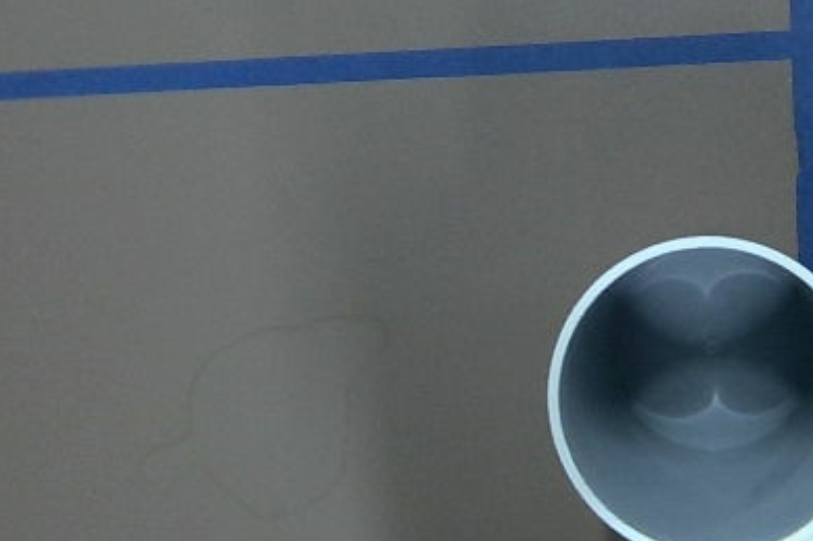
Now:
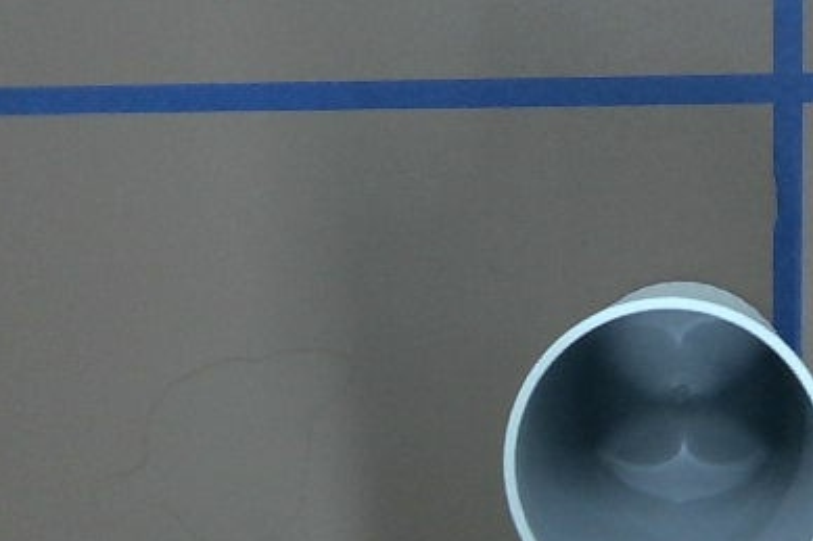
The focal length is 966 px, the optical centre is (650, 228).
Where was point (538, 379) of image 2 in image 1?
[575, 324]
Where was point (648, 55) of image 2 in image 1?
[668, 16]
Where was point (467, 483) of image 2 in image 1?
[504, 441]
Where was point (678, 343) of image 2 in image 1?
[706, 297]
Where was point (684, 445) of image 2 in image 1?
[716, 396]
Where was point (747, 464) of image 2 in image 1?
[778, 412]
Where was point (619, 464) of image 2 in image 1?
[653, 417]
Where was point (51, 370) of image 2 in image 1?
[93, 346]
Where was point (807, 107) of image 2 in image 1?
out of view
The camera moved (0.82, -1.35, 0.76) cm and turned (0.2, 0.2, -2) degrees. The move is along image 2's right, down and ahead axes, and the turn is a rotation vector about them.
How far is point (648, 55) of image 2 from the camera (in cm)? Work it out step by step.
Match in image 1: (668, 16)
Lens distortion: small
Corrected for the turn = (668, 16) rotated by (-0.2, -0.2, 2) degrees = (672, 20)
Parallax in y = 20 - 55 = -35 px
Pixels from centre = 20 - 228 = -208 px
Depth = (focal length × move down - pixels from centre × move ahead) / parallax = (966 × (-1.35) - (-208) × 0.76) / (-35) = (-1304.1 - (-158.08)) / (-35) = -1146.02 / (-35) = 32.7 cm
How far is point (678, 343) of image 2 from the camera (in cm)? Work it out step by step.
Match in image 1: (706, 297)
Lens distortion: small
Corrected for the turn = (706, 297) rotated by (-0.2, -0.2, 2) degrees = (700, 302)
Parallax in y = 302 - 343 = -41 px
Pixels from centre = 302 - 228 = 74 px
Depth = (focal length × move down - pixels from centre × move ahead) / parallax = (966 × (-1.35) - 74 × 0.76) / (-41) = (-1304.1 - 56.24) / (-41) = -1360.34 / (-41) = 33.2 cm
